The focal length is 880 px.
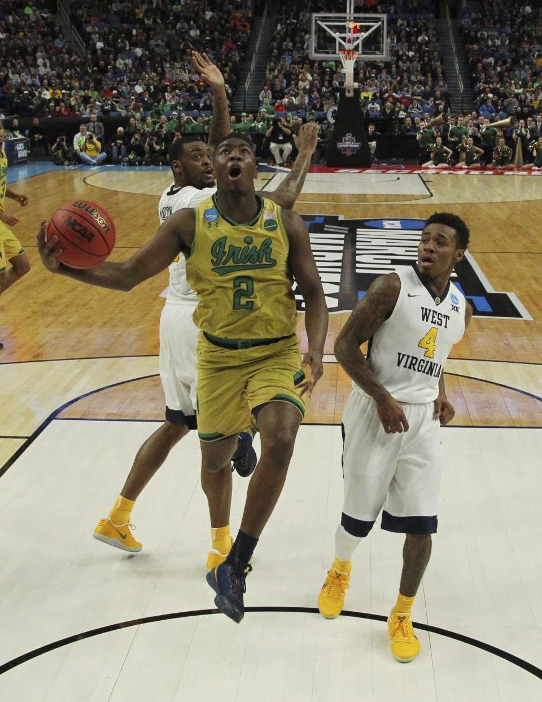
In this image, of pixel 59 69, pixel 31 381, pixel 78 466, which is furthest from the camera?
pixel 59 69

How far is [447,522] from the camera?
16.0 feet

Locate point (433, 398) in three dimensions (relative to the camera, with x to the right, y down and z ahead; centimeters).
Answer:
(68, 20, 367)

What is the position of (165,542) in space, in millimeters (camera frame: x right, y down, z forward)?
(-563, 1017, 4660)

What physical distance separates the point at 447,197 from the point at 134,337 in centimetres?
1101

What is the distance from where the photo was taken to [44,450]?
5.91 m

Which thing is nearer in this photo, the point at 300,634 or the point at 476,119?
the point at 300,634

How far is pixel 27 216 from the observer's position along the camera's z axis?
15.1m

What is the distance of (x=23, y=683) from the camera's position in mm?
3469

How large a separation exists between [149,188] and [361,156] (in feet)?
23.4

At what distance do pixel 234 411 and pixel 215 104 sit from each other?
2.02 m

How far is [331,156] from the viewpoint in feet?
77.6

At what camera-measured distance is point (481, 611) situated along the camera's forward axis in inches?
157

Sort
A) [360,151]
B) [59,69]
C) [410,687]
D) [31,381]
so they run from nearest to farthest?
[410,687]
[31,381]
[360,151]
[59,69]

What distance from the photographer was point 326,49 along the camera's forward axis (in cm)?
2656

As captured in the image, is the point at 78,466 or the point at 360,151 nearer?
the point at 78,466

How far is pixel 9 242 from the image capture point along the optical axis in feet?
28.3

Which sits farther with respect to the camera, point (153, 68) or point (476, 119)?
point (153, 68)

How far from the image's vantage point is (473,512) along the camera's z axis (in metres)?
4.98

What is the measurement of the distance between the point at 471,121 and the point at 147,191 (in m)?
10.6

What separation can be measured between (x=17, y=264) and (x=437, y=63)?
23639 mm

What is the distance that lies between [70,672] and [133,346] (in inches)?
195

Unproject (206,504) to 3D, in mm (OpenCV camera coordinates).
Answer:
(-374, 897, 5109)
